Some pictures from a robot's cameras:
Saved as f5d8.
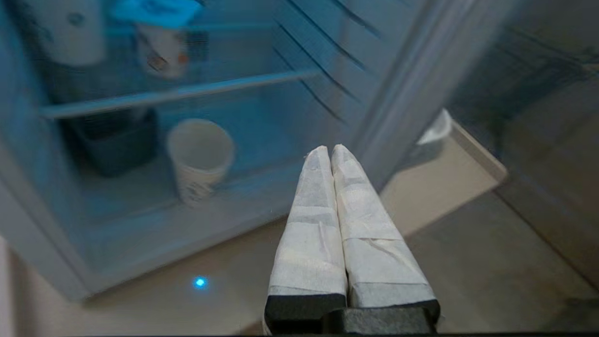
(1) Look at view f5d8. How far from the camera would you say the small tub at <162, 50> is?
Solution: 296 mm
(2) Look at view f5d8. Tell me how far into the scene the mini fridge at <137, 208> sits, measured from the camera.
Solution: 396 mm
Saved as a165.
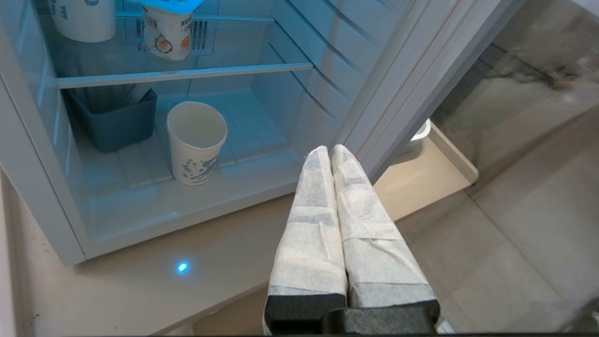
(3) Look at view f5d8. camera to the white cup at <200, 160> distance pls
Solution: 367 mm
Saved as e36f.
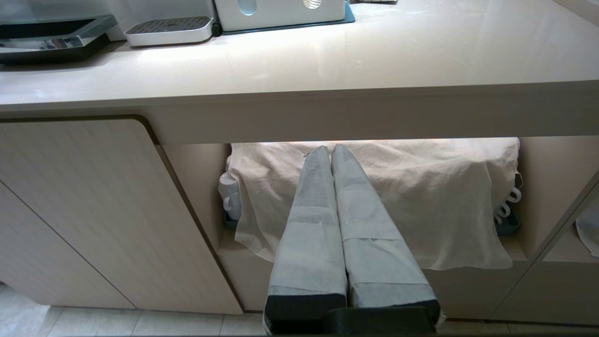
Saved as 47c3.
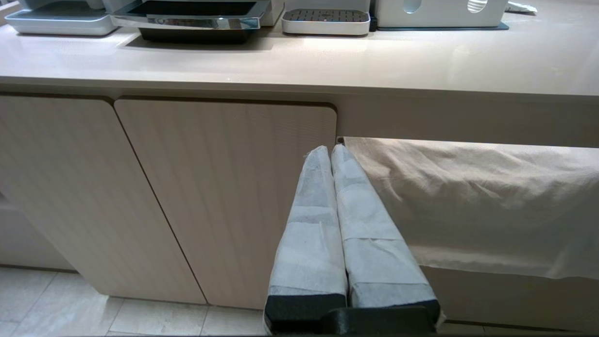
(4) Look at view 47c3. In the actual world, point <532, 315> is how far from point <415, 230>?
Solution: 540 mm
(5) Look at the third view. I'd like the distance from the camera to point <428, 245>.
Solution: 785 mm
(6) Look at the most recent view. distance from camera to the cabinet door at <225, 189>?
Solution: 686 mm
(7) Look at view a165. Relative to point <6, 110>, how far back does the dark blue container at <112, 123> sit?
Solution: 200 mm
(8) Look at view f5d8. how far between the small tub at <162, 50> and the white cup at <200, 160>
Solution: 124 mm
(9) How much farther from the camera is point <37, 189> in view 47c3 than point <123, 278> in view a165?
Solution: 378 mm
